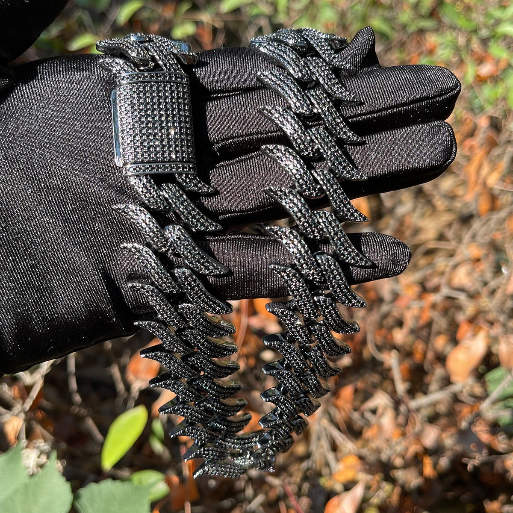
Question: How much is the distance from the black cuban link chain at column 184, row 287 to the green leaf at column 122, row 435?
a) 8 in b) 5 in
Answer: b

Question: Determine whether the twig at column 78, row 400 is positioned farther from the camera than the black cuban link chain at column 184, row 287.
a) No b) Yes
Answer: b

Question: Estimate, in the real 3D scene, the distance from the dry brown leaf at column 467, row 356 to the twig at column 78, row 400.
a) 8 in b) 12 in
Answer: a

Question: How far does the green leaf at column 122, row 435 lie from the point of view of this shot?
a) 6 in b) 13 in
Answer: b

